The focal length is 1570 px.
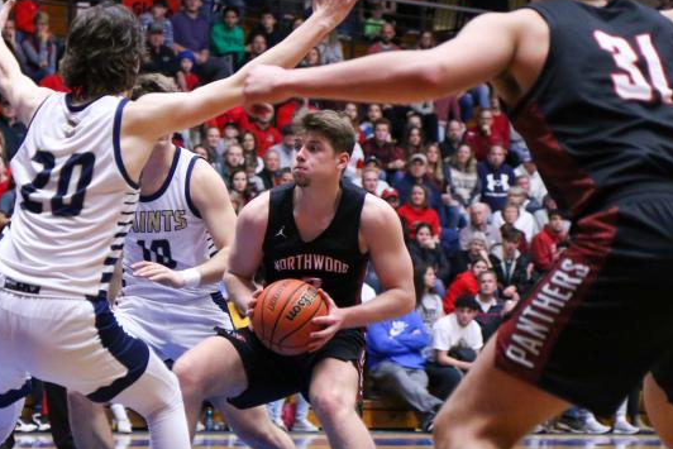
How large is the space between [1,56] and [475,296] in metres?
12.7

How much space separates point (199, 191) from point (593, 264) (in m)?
3.40

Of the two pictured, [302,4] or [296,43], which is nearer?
[296,43]

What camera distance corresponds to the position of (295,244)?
6.78 m

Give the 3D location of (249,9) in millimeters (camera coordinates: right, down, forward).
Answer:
(-1268, -3146, 23003)

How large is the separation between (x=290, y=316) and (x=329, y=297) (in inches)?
10.7

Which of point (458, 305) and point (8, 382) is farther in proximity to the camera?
point (458, 305)

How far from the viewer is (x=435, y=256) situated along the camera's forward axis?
61.1 feet

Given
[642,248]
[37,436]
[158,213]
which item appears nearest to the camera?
[642,248]

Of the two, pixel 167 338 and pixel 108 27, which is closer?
pixel 108 27

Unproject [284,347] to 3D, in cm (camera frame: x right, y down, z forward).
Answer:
(-21, 50, 639)

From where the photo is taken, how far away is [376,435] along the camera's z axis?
16138 millimetres

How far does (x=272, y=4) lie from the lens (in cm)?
2304

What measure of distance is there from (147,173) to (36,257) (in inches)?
70.1

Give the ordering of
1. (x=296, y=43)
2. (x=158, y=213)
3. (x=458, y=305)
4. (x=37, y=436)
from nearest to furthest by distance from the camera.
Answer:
(x=296, y=43) → (x=158, y=213) → (x=37, y=436) → (x=458, y=305)

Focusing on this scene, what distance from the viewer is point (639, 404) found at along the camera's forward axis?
1885 centimetres

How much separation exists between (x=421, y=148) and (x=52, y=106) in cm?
1518

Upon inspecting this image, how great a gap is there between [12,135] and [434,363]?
17.4 feet

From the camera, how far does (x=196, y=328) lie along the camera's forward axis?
716 centimetres

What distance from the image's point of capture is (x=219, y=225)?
6892 mm

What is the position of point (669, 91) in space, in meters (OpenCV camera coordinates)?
(0.84, -0.33, 4.03)

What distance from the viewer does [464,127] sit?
22.4 meters

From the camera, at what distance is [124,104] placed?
5354 millimetres
